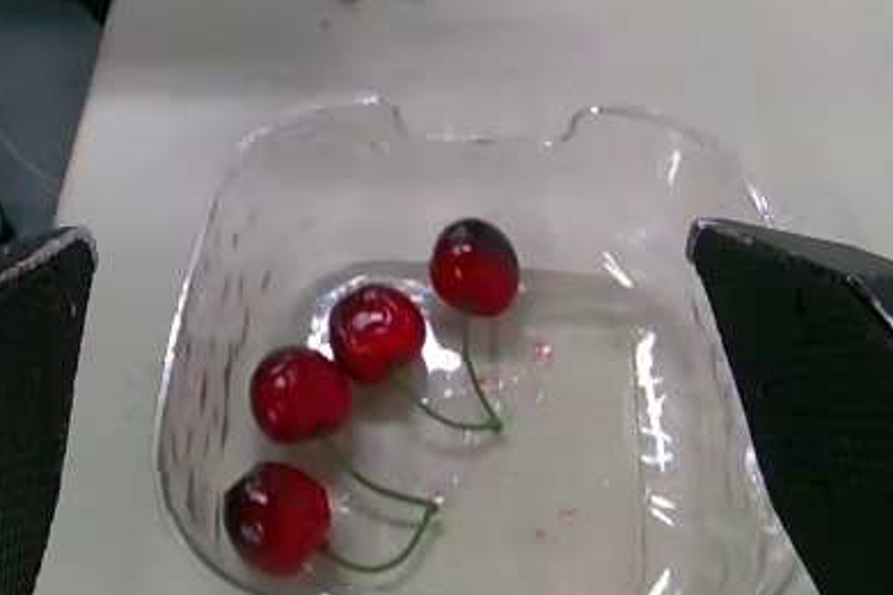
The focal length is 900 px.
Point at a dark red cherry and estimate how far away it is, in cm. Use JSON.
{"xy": [298, 390], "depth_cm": 26.9}
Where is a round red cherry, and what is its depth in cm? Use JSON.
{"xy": [477, 264], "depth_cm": 29.2}
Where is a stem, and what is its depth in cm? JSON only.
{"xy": [431, 509], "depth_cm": 26.8}
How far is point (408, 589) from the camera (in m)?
0.257
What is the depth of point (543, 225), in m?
0.321
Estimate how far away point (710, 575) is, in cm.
24.4
